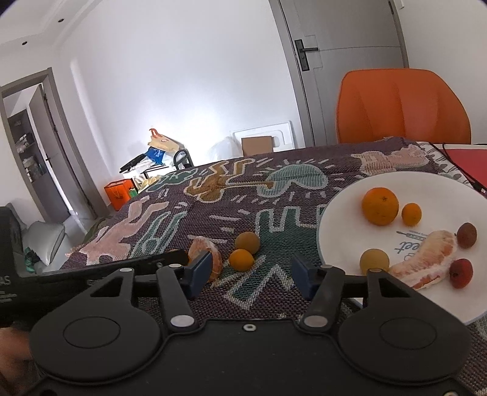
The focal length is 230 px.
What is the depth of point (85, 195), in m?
2.37
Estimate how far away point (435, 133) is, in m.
0.52
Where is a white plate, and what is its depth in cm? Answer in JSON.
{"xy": [438, 206], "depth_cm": 19.6}
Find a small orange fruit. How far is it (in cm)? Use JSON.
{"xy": [379, 201], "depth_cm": 21.0}
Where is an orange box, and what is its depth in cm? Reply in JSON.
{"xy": [117, 190], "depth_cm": 227.4}
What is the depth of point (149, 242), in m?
0.32
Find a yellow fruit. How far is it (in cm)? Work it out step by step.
Position in the image: (240, 260)
Edge pixels: (232, 251), (249, 269)
Span in the image = √((249 − 232)² + (269 − 251)²) = 25 px
True span ≈ 2.5 cm
Depth = focal length × true span / span in the image = 230 × 2.5 / 25 = 23.0 cm
